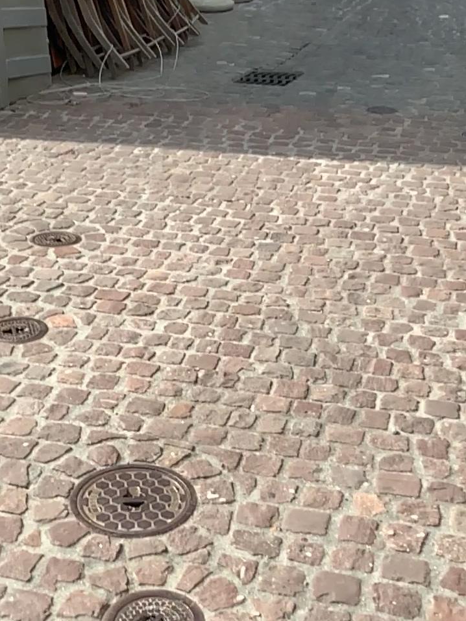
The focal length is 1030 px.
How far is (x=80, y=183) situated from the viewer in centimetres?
470

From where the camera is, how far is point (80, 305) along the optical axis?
338 centimetres

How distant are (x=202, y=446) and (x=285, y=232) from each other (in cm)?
163

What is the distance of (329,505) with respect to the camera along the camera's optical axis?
244 centimetres

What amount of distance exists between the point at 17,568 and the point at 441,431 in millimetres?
1193

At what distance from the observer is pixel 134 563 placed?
2.21m

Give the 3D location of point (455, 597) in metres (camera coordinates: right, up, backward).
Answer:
(0.47, -0.60, -2.15)

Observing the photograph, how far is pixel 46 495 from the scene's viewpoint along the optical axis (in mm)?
2416

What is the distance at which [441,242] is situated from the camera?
407cm

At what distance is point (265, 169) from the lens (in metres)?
5.00

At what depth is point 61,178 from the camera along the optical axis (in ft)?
15.6

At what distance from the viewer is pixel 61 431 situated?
8.78 ft

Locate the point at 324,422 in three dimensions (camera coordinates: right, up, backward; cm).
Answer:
(25, -30, -278)

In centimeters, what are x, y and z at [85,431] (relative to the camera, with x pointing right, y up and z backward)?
(-38, -32, -268)
